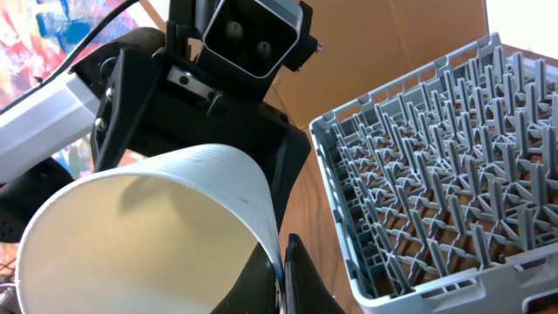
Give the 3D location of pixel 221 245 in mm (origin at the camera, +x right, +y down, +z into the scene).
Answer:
(-28, 45, 142)

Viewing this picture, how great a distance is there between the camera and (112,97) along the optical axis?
0.145 meters

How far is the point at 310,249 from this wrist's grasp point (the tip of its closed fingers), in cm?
47.8

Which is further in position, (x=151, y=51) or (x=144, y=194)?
(x=151, y=51)

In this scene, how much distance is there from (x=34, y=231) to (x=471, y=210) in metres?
0.508

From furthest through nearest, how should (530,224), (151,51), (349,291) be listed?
(349,291)
(530,224)
(151,51)

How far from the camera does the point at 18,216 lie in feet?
1.009

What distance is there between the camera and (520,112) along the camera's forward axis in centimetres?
42.9

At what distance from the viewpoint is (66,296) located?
97 millimetres

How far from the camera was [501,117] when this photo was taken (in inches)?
19.23

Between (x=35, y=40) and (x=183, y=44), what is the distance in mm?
946

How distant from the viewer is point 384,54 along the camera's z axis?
812 mm

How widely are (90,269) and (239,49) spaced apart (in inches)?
5.13

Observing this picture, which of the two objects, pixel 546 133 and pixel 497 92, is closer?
pixel 546 133

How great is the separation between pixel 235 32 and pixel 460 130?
1.867 feet

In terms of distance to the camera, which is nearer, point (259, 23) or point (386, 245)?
point (259, 23)

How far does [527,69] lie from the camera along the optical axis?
21.14 inches

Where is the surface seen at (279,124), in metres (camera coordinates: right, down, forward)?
(0.002, -0.021, 0.189)

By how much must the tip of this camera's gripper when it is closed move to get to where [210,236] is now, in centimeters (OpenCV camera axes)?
(-3.3, 0.7, 4.9)

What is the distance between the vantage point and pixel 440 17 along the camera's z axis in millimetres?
757

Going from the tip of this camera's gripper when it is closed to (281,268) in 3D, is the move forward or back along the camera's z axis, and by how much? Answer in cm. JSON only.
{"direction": "back", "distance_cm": 2.4}

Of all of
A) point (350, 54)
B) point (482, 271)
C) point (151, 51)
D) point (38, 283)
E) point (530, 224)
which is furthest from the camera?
point (350, 54)

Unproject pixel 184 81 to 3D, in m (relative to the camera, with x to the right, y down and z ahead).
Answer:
(-0.058, -0.047, 0.178)

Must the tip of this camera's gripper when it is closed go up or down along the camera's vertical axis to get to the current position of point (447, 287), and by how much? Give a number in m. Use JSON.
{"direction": "down", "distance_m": 0.117}

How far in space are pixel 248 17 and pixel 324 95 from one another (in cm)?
75.5

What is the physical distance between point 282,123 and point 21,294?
0.488ft

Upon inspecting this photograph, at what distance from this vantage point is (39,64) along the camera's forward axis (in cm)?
88.7
